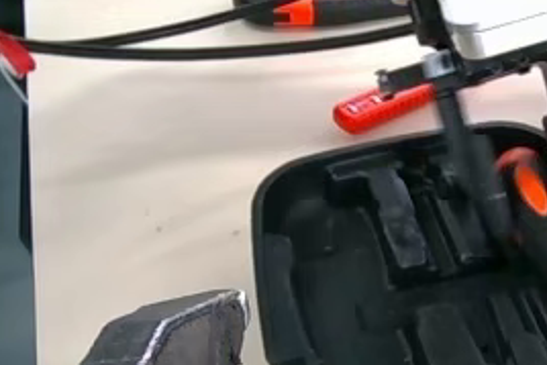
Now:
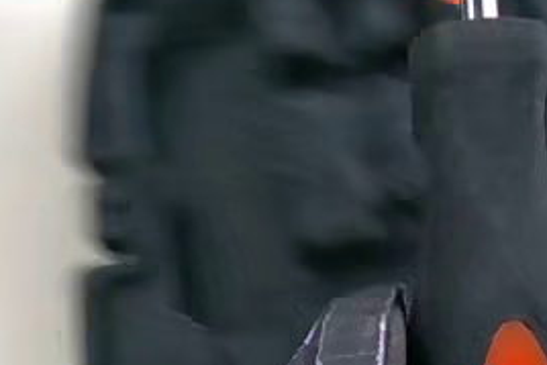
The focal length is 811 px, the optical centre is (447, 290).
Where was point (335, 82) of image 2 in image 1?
[445, 291]
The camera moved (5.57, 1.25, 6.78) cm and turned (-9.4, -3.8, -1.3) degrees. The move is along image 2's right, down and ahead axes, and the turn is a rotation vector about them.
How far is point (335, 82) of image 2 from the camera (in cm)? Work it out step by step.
Match in image 1: (445, 291)
Lens distortion: small
Corrected for the turn = (445, 291) rotated by (9.4, 3.8, 1.3) degrees = (501, 157)
Shift in x = 501 - 335 = 166 px
Pixels from centre = 501 - 447 = 54 px
Depth = (focal length * move right - pixels from centre * move ahead) / shift = (811 * 5.57 - 54 * 6.78) / 166 = (4517.27 - 366.12) / 166 = 4151.15 / 166 = 25.0 cm
